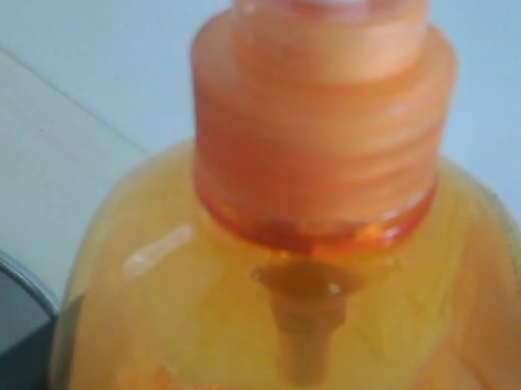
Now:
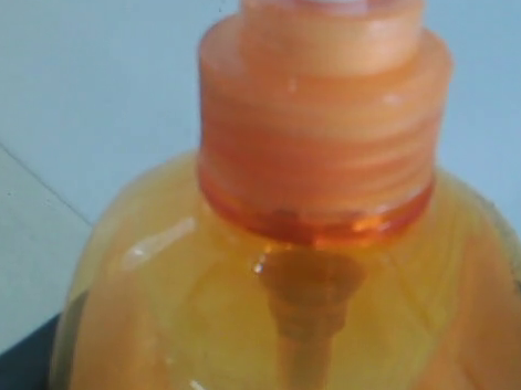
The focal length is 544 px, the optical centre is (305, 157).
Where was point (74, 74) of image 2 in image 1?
out of view
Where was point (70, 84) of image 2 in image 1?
out of view
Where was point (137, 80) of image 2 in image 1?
out of view
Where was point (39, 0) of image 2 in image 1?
out of view
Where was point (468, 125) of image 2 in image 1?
out of view
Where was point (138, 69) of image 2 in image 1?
out of view
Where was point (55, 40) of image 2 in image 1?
out of view
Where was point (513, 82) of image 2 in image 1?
out of view
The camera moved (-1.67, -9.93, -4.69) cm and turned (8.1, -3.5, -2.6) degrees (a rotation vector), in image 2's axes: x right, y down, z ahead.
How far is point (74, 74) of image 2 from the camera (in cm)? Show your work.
Same point in image 1: out of view, so can't triangulate
Estimated depth ≈ 54.3 cm
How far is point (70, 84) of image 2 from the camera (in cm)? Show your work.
Same point in image 1: out of view, so can't triangulate
Estimated depth ≈ 54.9 cm
